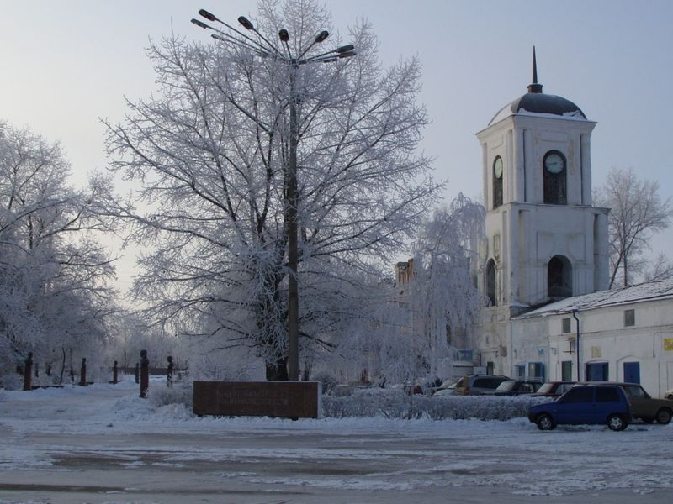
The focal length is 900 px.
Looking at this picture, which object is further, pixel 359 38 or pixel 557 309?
pixel 557 309

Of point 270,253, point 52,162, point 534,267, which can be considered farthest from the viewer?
point 534,267

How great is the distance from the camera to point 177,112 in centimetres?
2930

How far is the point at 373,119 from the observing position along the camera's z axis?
99.1 feet

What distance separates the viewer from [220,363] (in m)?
30.7

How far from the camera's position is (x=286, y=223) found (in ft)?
97.6

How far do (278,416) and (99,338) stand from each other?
967 inches

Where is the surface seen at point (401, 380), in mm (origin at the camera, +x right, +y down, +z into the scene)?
(2175, 4279, 30141)

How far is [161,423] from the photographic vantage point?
27359 millimetres

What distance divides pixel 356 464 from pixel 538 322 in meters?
39.0

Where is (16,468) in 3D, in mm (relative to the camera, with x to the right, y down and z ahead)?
(-5294, 3583, 14945)

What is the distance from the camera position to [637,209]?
6988 cm

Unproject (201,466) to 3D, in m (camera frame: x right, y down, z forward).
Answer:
(-2.33, 3.71, 15.60)

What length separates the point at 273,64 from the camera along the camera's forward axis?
95.1 feet

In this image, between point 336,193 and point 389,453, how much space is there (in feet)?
41.6

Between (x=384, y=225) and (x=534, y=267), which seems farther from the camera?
(x=534, y=267)

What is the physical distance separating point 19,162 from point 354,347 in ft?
89.4

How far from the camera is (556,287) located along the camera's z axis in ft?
203

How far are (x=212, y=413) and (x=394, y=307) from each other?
693 centimetres

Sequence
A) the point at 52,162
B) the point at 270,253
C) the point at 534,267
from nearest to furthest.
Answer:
the point at 270,253 → the point at 52,162 → the point at 534,267

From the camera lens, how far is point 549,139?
62062mm

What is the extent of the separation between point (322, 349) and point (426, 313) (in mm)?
3937

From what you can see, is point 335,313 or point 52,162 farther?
point 52,162
